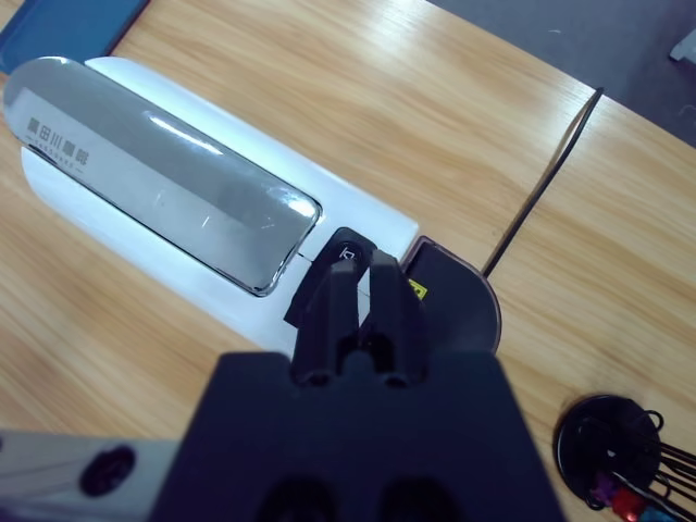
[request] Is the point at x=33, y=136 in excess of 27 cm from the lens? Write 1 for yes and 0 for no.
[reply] 0
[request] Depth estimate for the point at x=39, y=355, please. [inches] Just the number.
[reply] 14.0
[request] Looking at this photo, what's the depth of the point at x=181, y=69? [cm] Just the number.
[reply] 39.6
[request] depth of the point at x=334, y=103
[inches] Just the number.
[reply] 15.1
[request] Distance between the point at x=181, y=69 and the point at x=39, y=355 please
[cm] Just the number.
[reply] 37.5
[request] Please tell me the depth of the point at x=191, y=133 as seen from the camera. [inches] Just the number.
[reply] 5.9
